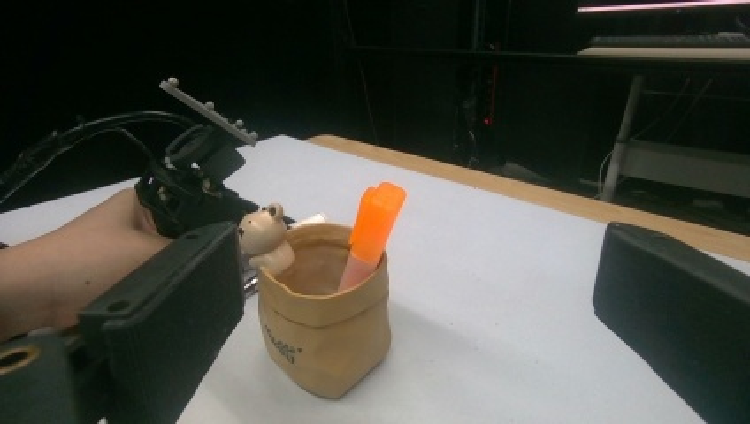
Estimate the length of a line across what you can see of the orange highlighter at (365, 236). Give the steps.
True size ≈ 1.8 cm
Opposite edges: (353, 232), (386, 245)
Size in the image = √((386 - 353)² + (245 - 232)²) = 35 px
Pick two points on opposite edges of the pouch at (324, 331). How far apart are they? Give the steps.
True size ≈ 10.3 cm
Opposite edges: (321, 225), (327, 398)
Size in the image = √((327 - 321)² + (398 - 225)²) = 173 px
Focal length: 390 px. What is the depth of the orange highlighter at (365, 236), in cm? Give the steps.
Distance from the camera = focal length · true size / size in the image = 390 · 1.8 / 35 = 20.1 cm
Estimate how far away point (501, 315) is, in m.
0.28
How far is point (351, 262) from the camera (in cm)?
20.4
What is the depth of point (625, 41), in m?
1.23
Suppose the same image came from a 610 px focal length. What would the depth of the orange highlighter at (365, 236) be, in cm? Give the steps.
Distance from the camera = focal length · true size / size in the image = 610 · 1.8 / 35 = 31.4 cm
